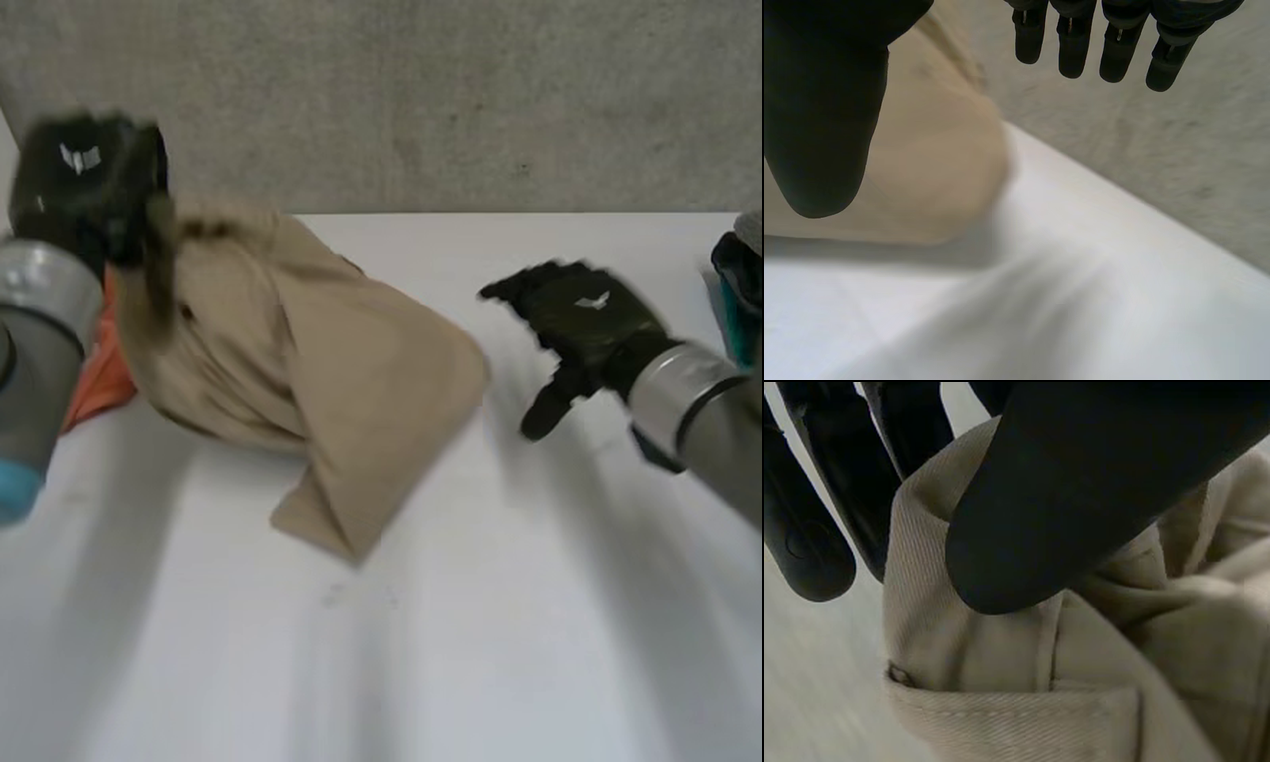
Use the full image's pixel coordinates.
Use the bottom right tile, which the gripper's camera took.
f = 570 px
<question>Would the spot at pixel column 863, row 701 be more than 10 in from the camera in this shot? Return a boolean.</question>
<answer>True</answer>
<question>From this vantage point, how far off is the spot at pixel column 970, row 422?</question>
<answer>About 24.9 in</answer>
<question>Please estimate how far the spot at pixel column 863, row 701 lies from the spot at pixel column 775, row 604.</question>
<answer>About 5.5 in</answer>
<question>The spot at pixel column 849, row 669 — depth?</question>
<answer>About 23.1 in</answer>
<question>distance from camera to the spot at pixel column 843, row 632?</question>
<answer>About 23.1 in</answer>
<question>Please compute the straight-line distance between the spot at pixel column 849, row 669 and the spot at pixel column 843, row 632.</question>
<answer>About 1.5 in</answer>
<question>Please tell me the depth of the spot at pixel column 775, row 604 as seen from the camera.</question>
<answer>About 22.6 in</answer>
